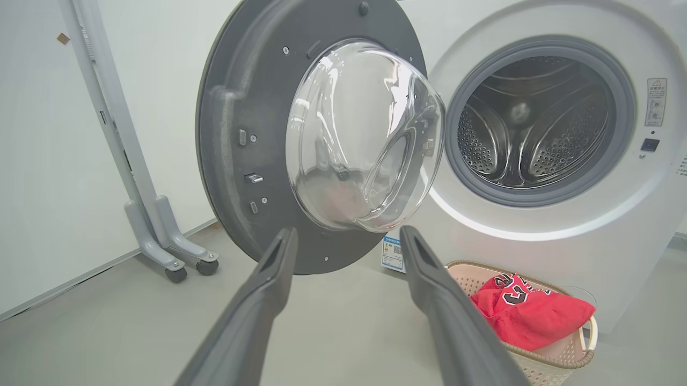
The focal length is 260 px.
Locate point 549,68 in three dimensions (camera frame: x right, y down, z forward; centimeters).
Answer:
(38.3, -25.5, 46.9)

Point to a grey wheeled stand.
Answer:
[160,236]

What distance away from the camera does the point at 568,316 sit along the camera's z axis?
374 millimetres

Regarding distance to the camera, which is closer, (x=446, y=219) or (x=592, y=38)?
(x=592, y=38)

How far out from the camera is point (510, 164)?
0.592m

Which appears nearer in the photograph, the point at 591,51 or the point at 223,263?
the point at 591,51

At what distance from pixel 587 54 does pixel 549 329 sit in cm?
46.7

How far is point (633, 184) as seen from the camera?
46.3cm

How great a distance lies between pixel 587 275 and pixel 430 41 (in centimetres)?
59.3

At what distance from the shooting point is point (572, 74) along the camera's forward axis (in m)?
0.455

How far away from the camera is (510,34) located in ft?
1.530

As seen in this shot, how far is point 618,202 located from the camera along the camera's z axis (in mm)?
482

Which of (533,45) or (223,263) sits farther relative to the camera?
(223,263)

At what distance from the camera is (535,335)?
15.02 inches

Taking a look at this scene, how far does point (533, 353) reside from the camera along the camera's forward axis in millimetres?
391

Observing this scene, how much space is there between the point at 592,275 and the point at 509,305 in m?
0.285

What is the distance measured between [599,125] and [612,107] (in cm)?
3.5

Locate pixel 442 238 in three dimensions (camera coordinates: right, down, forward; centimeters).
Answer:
(24.8, 8.3, 65.7)
